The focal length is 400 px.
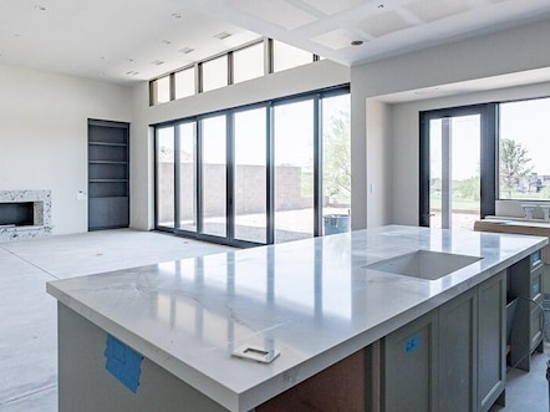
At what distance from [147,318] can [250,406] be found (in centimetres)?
58

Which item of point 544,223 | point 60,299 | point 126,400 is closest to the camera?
point 126,400

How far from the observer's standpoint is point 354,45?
15.3ft

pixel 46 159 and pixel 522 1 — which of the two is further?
pixel 46 159

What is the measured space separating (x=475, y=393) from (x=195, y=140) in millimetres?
7558

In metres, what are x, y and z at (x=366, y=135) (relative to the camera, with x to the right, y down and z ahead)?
(1.23, -0.96, 5.32)

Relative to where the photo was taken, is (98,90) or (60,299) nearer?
(60,299)

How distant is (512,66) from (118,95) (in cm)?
922

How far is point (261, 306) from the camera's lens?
1471 mm

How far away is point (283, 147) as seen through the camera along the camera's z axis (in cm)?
683

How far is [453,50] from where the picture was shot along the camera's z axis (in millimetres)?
4387

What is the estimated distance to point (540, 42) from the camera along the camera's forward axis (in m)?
3.76

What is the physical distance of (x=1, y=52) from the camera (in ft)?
25.6

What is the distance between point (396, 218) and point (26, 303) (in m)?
4.67

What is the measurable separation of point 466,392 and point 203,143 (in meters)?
7.36

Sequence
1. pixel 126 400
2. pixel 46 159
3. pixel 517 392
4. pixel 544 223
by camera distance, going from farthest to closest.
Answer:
pixel 46 159, pixel 544 223, pixel 517 392, pixel 126 400

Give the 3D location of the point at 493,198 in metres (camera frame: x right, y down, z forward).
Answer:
(2.68, -0.10, 4.84)

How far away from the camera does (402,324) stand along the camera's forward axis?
138cm

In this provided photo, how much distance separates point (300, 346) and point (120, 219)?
10474 millimetres

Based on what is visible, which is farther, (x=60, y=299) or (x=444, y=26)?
(x=444, y=26)

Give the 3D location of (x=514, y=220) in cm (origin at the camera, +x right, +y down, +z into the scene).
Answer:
(267, 16, 439)

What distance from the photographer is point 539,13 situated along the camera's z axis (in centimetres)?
364

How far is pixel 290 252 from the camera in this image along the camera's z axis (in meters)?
2.49
